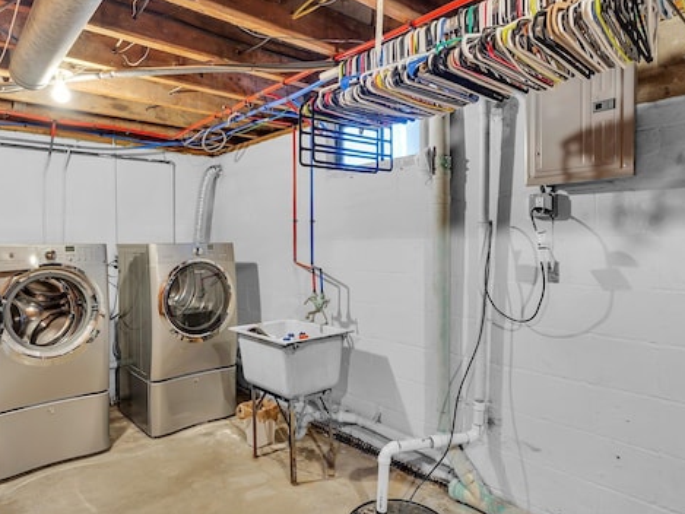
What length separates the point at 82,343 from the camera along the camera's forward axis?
2840 millimetres

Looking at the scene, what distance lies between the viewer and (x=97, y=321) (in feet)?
9.53

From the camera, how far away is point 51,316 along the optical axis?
308cm

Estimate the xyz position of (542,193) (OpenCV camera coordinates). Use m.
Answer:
(0.87, -0.28, 2.18)

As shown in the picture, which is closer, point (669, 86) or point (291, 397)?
point (669, 86)

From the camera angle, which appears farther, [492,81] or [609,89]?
[609,89]

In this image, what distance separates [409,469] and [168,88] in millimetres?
2798

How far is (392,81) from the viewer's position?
1736mm

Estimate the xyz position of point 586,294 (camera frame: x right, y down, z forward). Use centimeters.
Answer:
(104, 16, 215)

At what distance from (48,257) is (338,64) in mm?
2025

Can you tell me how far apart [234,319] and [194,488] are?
1260 millimetres

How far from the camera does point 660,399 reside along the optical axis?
6.49 feet

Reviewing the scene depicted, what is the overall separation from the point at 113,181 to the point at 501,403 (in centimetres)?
343

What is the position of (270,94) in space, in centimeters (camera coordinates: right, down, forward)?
(-45, -101, 290)

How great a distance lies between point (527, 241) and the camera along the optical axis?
2.33m

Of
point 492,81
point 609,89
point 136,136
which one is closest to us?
point 492,81

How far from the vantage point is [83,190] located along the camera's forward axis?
12.3 ft

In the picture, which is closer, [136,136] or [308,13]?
[308,13]

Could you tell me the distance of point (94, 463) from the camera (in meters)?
2.83

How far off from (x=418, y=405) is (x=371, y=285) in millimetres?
773

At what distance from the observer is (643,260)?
1997 mm

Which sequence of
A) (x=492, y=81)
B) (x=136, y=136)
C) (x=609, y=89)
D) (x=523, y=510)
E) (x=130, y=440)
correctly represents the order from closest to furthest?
(x=492, y=81), (x=609, y=89), (x=523, y=510), (x=130, y=440), (x=136, y=136)

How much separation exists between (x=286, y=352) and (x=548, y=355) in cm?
128
